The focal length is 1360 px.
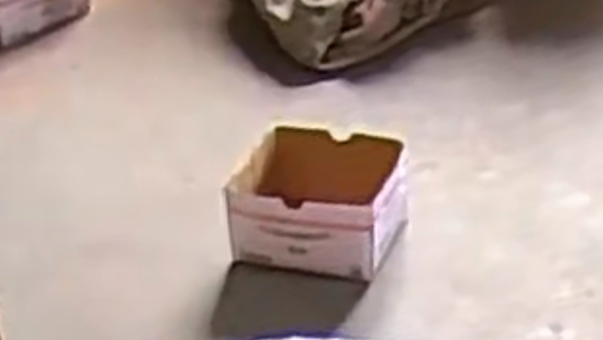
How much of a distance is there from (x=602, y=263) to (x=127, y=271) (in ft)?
1.54

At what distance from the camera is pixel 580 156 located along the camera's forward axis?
1497 mm

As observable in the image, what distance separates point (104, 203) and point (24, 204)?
8.8cm

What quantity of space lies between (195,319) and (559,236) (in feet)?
1.25

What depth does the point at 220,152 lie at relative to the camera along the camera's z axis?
1523 mm

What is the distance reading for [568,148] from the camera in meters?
1.52

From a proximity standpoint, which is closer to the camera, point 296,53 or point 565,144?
point 565,144

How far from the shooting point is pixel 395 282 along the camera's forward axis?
131.4cm

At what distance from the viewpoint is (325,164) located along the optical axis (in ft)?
4.48

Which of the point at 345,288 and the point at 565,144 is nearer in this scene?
the point at 345,288

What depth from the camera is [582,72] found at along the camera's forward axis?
5.626 ft

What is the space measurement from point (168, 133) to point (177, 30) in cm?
31.4

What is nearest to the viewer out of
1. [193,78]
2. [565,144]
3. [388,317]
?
[388,317]

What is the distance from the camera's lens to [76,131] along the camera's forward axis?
5.271ft

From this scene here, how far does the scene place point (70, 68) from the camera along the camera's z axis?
1777mm

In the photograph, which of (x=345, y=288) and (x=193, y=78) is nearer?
(x=345, y=288)

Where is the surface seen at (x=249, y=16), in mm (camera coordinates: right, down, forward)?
(-70, -210, 1871)

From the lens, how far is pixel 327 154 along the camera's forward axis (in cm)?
137.7

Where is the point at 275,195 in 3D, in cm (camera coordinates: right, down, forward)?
(-2.6, 2.5, 133.4)

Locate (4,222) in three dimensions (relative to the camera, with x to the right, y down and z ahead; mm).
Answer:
(-311, 55, 1432)

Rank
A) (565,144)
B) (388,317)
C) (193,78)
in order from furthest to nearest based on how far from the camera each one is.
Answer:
(193,78) → (565,144) → (388,317)

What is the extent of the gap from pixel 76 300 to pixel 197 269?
0.12m

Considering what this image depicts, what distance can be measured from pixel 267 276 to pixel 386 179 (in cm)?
15.0
